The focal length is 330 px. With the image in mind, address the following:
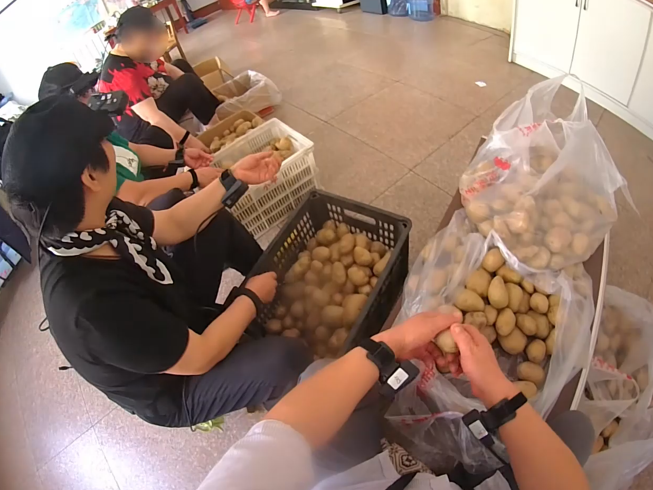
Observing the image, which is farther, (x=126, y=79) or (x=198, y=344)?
(x=126, y=79)

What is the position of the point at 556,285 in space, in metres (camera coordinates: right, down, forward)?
(0.532, 0.097, 0.611)

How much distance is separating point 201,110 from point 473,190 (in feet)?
4.902

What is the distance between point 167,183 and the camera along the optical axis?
1.025 meters

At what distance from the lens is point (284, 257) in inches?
40.54

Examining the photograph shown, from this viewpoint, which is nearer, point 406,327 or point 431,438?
point 406,327

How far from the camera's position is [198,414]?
0.649 metres

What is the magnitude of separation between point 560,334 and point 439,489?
1.338 ft

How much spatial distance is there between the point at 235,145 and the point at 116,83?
720mm

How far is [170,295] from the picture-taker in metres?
0.581

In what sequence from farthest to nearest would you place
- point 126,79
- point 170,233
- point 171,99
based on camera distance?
point 171,99
point 126,79
point 170,233

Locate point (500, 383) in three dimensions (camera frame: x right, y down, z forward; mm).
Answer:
(270, 218, 420)

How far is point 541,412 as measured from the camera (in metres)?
0.475

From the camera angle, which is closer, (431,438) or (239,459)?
(239,459)

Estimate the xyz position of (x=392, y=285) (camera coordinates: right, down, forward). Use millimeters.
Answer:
(206, 127, 1002)

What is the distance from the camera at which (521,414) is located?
375 mm

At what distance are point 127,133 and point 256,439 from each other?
1660mm

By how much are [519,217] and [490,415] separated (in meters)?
0.474

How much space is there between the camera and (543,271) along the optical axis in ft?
2.201

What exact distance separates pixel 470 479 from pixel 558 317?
0.387m

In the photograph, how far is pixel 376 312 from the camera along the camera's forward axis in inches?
36.92

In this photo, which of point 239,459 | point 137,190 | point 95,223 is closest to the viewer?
point 239,459

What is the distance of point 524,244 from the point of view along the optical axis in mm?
699
